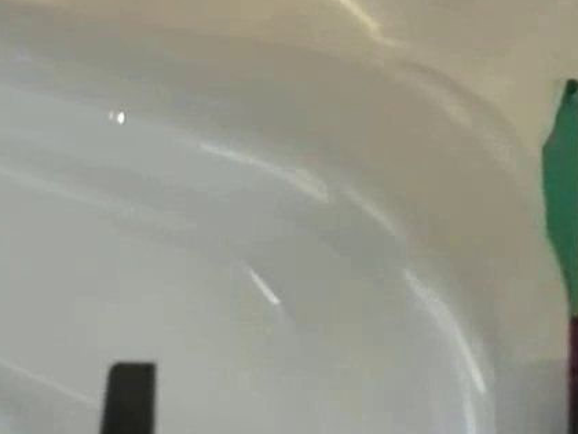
### From the camera, how far is point [376, 230]? Report lengths in centimetres.
13.9 cm

### What distance is point [130, 102] from the camera at? Report lengths in centimetres.
15.1 cm

### What depth does the camera see point [394, 240] at? Report lengths in centimetres.
13.9 cm

### Camera-to-point [330, 142] range? Report lengths in centimetres.
14.0 cm

### How far off is point [187, 113] from whoever took this picture? Report lengths in centimetres.
14.7 cm

